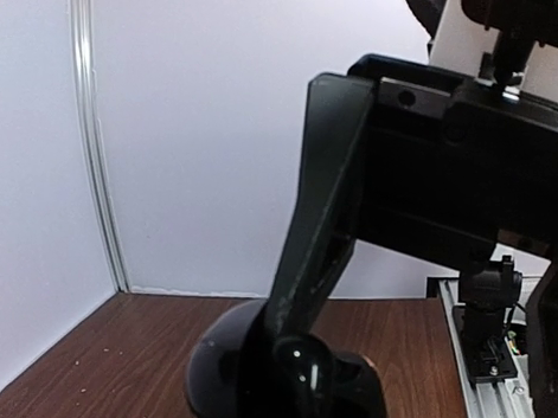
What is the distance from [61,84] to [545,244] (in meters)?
0.898

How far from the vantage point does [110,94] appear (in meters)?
0.812

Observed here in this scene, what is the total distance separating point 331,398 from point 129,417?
509mm

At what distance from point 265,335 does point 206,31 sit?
2.486 feet

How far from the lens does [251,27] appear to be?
703mm

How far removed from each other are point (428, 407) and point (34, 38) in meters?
0.933

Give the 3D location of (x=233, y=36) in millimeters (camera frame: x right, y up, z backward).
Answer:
(-91, 330, -715)

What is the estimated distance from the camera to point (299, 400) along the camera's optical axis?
64 mm

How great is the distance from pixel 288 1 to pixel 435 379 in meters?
0.673

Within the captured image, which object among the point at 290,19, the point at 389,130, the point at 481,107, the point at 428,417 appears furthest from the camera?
the point at 290,19

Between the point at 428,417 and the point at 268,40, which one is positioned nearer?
the point at 428,417

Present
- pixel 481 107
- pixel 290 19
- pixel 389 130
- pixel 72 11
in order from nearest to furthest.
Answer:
pixel 481 107
pixel 389 130
pixel 290 19
pixel 72 11

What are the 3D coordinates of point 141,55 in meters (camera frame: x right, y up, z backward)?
(-0.294, 0.324, -0.772)

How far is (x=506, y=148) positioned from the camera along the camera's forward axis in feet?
0.333

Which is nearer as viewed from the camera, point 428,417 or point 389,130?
point 389,130

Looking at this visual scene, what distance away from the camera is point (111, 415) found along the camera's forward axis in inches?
18.28

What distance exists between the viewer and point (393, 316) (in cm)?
64.0

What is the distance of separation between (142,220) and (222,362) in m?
0.851

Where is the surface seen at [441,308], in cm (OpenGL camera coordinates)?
(28.1, -17.2, -63.8)

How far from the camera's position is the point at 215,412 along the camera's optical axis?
60 mm

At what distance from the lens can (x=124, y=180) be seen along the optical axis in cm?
85.3

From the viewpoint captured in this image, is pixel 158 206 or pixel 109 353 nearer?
pixel 109 353

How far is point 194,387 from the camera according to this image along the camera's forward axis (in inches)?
2.57
